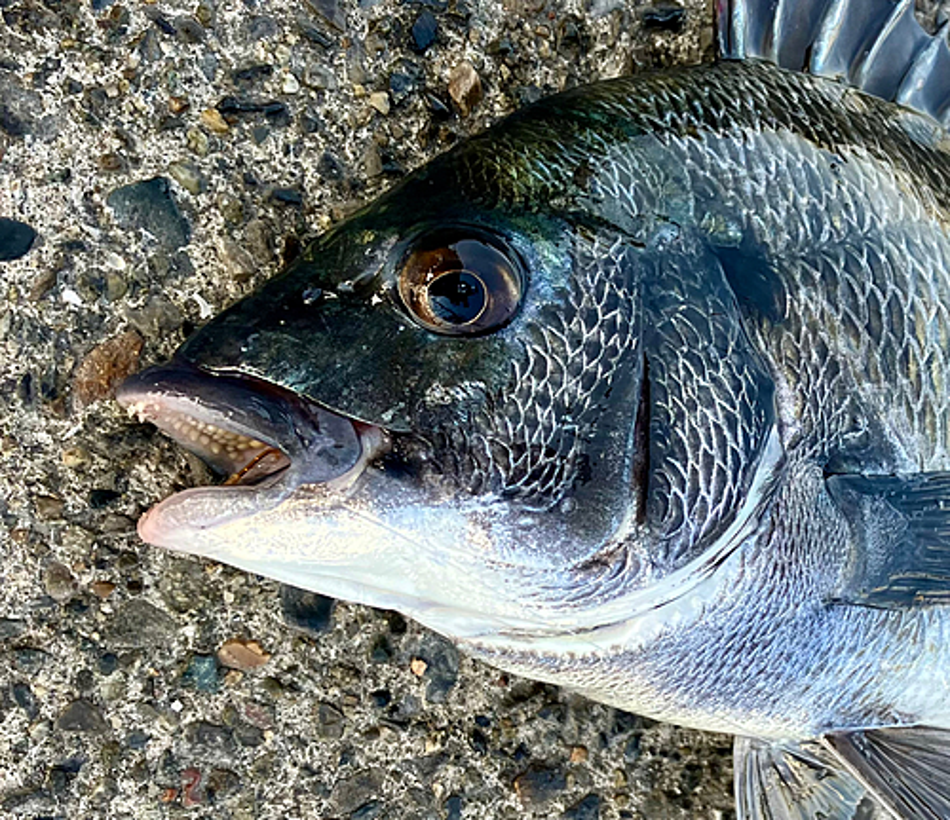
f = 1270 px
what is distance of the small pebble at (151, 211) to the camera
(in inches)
8 in.
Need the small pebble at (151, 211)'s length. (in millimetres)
14 mm.
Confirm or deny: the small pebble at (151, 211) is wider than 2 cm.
No.
